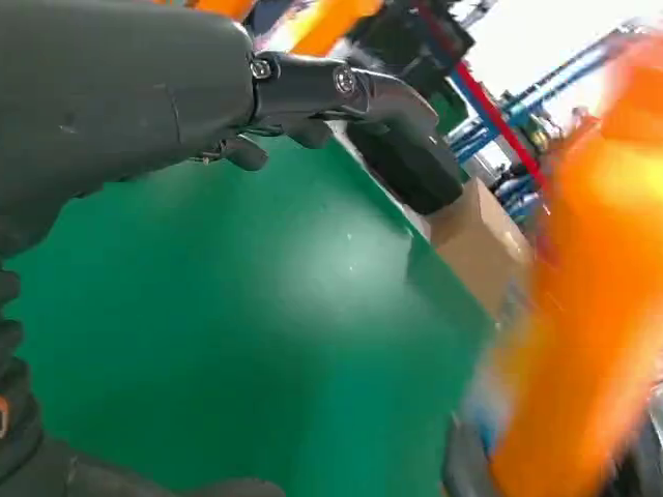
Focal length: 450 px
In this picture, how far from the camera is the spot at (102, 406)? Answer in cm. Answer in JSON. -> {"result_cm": 25.6}
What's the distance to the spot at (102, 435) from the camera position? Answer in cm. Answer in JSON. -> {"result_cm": 24.7}
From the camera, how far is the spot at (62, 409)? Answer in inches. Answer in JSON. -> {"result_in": 9.4}
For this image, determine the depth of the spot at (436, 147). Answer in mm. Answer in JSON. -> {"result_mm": 877}
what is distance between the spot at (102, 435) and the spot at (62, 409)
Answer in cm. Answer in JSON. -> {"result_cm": 2.6}
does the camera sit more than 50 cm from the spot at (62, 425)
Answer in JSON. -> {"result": false}
